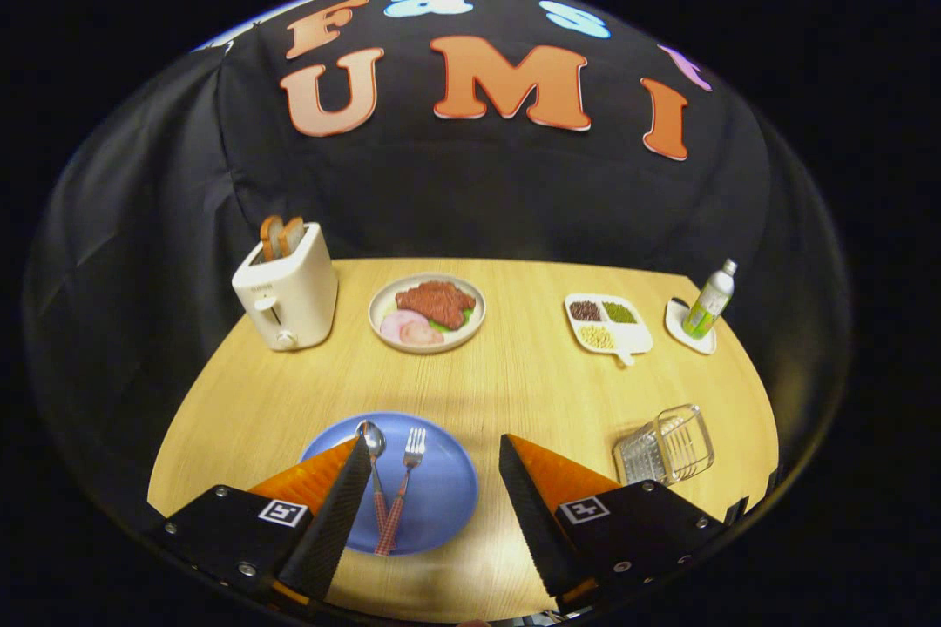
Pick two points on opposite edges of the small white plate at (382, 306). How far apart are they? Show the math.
Actual size ≈ 21.1 cm
Edge pixels: (368, 313), (484, 313)
Apparent size = 484 - 368 = 116 px
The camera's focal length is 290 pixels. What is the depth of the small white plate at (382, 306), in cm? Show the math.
Distance from the camera = focal length × actual size / apparent size = 290 × 21.1 / 116 = 52.8 cm
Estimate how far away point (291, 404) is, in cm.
37.9
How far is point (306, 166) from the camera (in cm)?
57.4
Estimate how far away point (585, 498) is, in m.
0.071
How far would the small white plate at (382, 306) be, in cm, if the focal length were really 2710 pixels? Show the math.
Distance from the camera = focal length × actual size / apparent size = 2710 × 21.1 / 116 = 492.9 cm
